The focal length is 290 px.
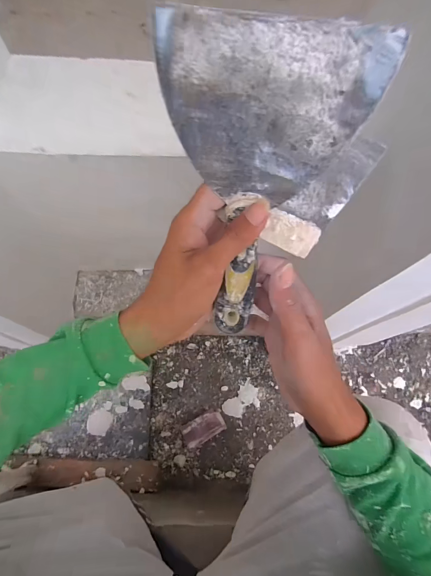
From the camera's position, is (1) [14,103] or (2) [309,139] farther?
(1) [14,103]

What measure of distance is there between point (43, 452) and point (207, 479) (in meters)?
0.481

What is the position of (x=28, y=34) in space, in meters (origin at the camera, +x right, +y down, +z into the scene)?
(-0.651, -0.871, 1.047)

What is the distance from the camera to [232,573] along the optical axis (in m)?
0.306

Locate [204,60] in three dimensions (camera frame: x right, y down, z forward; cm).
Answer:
(-0.7, -13.7, 18.5)

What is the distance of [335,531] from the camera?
28.5 centimetres

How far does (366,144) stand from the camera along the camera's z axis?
0.226 meters

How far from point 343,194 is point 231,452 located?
81.8 centimetres

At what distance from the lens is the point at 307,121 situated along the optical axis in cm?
19.4

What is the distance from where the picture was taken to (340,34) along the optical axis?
0.176 metres

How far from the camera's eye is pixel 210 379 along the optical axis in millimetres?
908

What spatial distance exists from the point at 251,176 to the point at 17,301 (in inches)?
16.60

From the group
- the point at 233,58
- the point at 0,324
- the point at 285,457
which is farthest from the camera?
the point at 0,324

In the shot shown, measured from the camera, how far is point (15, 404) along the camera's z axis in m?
0.208

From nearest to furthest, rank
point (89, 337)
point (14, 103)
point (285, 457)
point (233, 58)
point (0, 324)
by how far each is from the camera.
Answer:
point (233, 58)
point (89, 337)
point (285, 457)
point (14, 103)
point (0, 324)

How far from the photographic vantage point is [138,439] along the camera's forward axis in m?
0.809

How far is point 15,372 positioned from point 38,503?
0.246 m

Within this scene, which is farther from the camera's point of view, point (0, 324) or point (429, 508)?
point (0, 324)

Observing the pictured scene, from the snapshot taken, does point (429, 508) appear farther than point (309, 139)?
Yes

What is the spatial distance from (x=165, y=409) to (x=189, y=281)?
30.77 inches

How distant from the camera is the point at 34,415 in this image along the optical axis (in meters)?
0.218

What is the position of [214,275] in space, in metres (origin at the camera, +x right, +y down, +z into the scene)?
(-0.001, -0.008, 0.201)

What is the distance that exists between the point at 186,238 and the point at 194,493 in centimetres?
83.3
